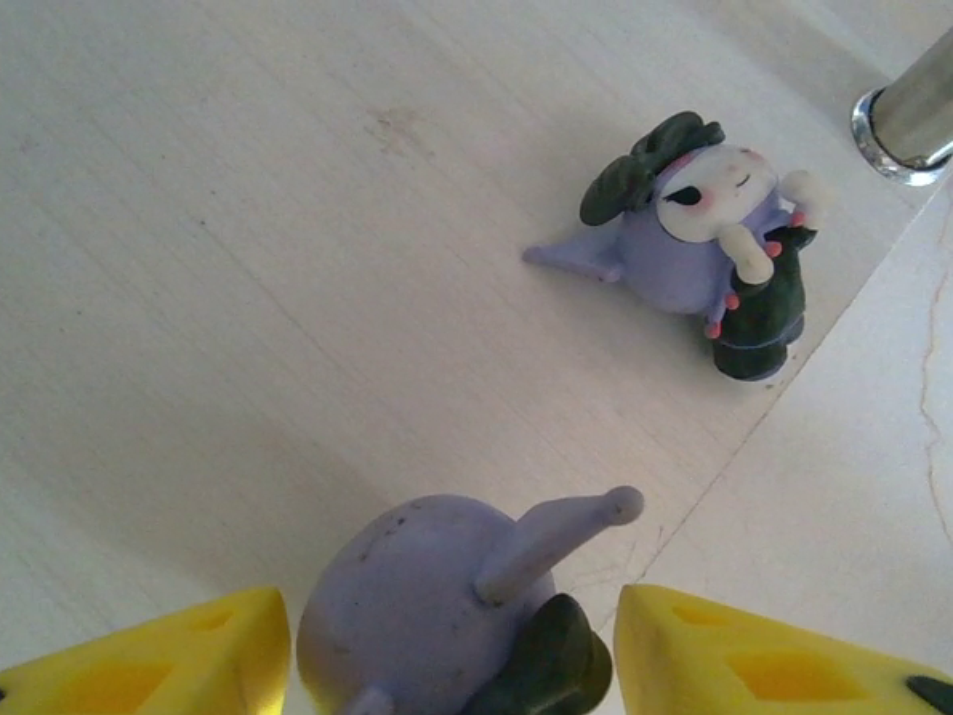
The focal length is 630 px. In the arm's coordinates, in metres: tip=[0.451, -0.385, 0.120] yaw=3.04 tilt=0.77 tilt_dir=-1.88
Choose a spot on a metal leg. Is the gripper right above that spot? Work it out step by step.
Metal leg: at (905, 119)
Spot straight below the gripper: (451, 618)
Error right in the image ≈ 0.126 m
Error up in the image ≈ 0.118 m
Image right, in the arm's axes = (cos(yaw), sin(yaw)) = (cos(3.04), sin(3.04)) = (-0.995, 0.101)
Image up, in the arm's axes = (-sin(yaw), cos(yaw)) = (-0.101, -0.995)
Move = error right × image right + error up × image up = 0.126 × (-0.995, 0.101) + 0.118 × (-0.101, -0.995) = (-0.137, -0.105) m
New position = tip + move = (0.451, -0.385) + (-0.137, -0.105) = (0.314, -0.490) m
Distance to move = √((-0.137)² + (-0.105)²) = 0.173 m
Lined up (within 0.02 m)? 0.173 ≥ 0.02, so no
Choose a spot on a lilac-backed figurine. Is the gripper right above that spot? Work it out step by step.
Lilac-backed figurine: at (687, 217)
Spot straight below the gripper: (451, 618)
Error right in the image ≈ 0.046 m
Error up in the image ≈ 0.070 m
Image right, in the arm's axes = (cos(yaw), sin(yaw)) = (cos(3.04), sin(3.04)) = (-0.995, 0.101)
Image up, in the arm's axes = (-sin(yaw), cos(yaw)) = (-0.101, -0.995)
Move = error right × image right + error up × image up = 0.046 × (-0.995, 0.101) + 0.070 × (-0.101, -0.995) = (-0.053, -0.065) m
New position = tip + move = (0.451, -0.385) + (-0.053, -0.065) = (0.398, -0.450) m
Distance to move = √((-0.053)² + (-0.065)²) = 0.084 m
Lined up (within 0.02 m)? 0.084 ≥ 0.02, so no
